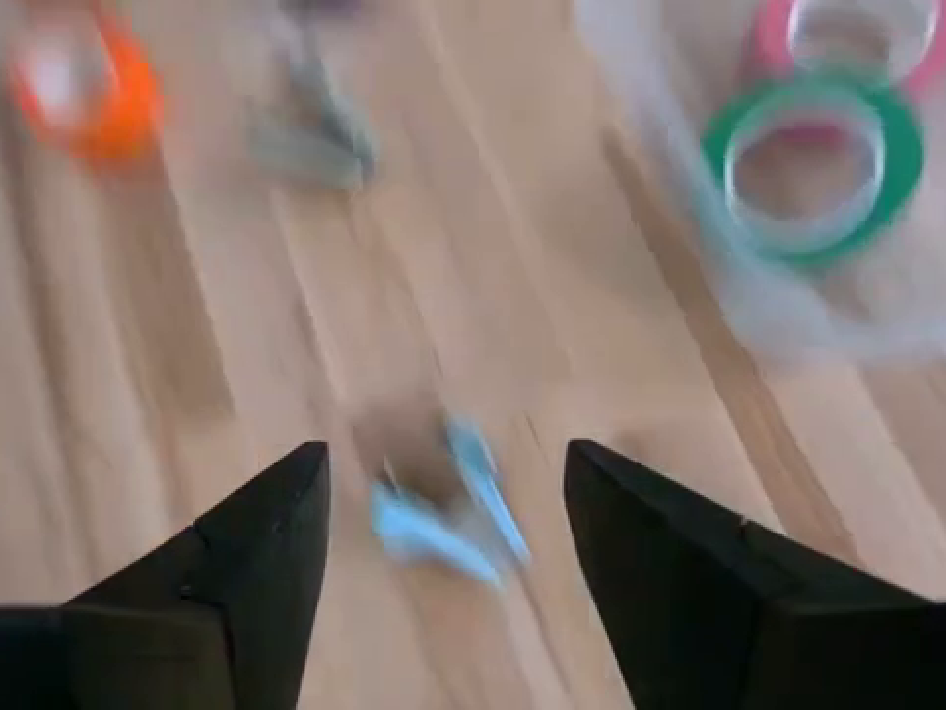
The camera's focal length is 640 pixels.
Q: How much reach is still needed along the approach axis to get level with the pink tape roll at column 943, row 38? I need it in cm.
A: 12.9 centimetres
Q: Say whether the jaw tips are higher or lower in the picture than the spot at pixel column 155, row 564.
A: Higher
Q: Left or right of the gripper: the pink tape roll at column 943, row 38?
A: Right
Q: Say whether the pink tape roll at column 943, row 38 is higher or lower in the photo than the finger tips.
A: Higher
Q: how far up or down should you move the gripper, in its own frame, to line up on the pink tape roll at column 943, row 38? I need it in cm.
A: Up 8.0 centimetres
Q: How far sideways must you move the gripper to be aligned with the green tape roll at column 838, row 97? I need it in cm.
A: Right 12.1 centimetres
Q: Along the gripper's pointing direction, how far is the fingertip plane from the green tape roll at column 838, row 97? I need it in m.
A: 0.108 metres
